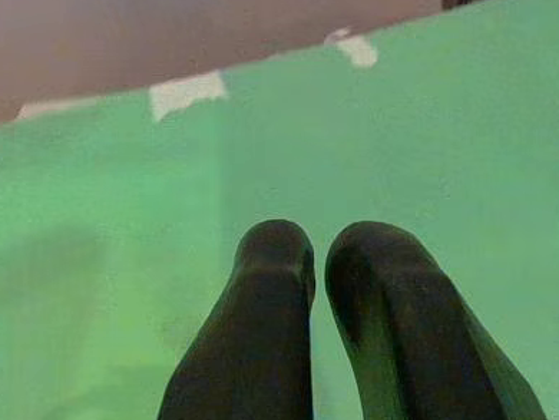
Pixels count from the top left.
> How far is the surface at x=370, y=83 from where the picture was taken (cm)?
~31.1cm
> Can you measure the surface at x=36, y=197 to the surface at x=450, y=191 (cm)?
~19.5cm
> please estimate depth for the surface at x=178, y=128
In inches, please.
~12.1in
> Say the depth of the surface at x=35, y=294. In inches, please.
~9.6in
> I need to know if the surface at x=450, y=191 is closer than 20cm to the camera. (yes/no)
no
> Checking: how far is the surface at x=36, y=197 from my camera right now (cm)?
~28.5cm
